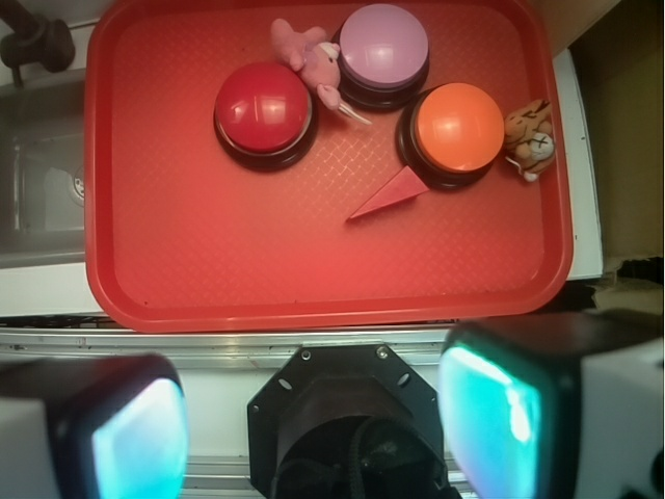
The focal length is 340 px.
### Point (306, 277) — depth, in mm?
292 mm

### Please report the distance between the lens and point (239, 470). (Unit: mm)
283 mm

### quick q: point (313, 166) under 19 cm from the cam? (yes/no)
no

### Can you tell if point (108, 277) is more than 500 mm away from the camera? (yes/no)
no

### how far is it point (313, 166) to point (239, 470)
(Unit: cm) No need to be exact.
27 cm

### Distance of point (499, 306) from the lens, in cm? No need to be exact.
28 cm

